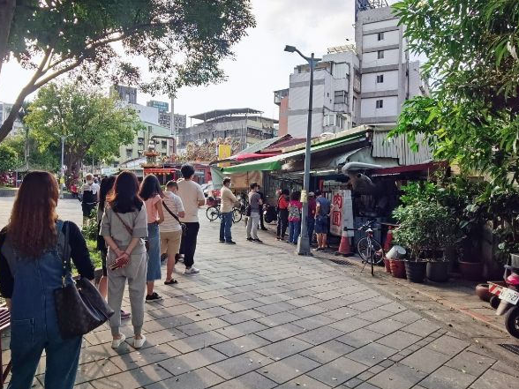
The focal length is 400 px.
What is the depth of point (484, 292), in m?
6.121
